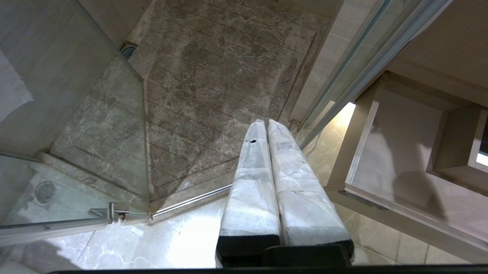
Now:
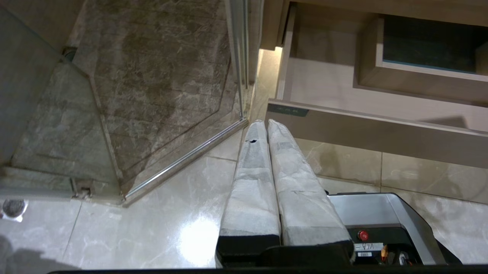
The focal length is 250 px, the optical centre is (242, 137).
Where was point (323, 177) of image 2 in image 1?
hidden
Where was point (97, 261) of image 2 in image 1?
out of view
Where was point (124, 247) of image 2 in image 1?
out of view
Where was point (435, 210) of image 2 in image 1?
out of view
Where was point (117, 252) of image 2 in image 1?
out of view
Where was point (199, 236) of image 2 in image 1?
out of view
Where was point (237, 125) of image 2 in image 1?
hidden
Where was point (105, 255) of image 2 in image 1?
out of view
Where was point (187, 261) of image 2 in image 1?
out of view
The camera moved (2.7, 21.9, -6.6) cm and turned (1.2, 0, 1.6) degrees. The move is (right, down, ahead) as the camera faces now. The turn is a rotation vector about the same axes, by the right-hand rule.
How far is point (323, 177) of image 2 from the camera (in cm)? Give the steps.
In image 1: hidden, so can't triangulate
Depth by eye ≈ 93.8 cm
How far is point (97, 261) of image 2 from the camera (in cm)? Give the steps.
In image 1: out of view, so can't triangulate
Depth by eye ≈ 75.3 cm
